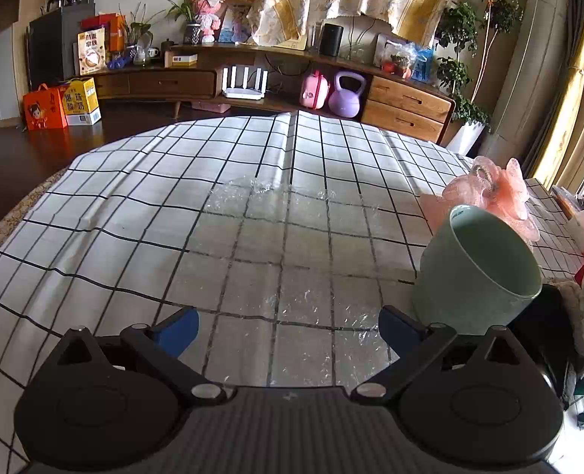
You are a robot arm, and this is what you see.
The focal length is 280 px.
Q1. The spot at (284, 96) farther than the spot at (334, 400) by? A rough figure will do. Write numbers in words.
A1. one hundred fifty-five centimetres

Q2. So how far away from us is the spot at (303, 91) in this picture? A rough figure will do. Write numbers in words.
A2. one hundred forty-two centimetres

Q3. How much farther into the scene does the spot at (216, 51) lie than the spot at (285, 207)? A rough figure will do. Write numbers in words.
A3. one hundred nine centimetres

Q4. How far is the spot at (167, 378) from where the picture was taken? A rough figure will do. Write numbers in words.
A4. six centimetres

